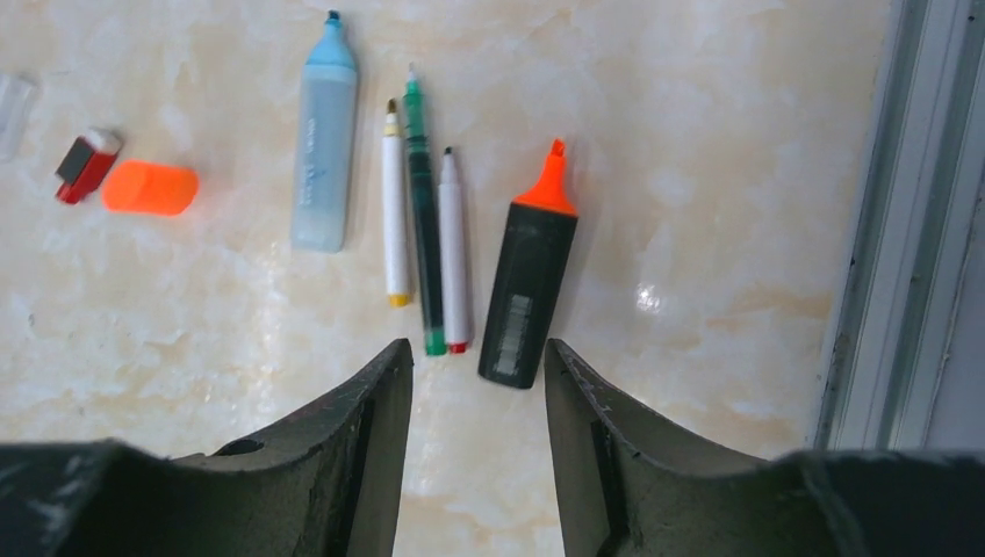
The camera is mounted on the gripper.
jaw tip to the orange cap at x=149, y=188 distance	171 millimeters
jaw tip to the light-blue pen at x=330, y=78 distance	138 millimeters
